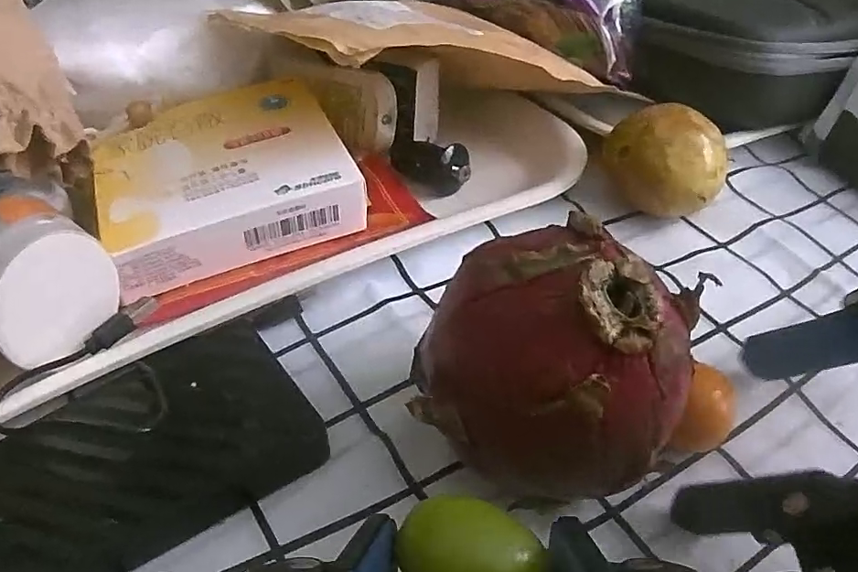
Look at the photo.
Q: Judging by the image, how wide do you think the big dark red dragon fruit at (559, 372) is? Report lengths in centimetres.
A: Approximately 7.1cm.
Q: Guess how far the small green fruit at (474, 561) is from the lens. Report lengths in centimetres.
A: Looks like 13.8cm.
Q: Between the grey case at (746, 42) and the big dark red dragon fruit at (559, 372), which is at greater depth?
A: I think the grey case.
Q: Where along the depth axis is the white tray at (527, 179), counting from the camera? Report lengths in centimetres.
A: It's roughly 31.5cm from the lens.
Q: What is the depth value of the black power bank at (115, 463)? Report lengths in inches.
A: 7.6in.
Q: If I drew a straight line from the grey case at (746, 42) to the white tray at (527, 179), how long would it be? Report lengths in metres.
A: 0.147m or so.
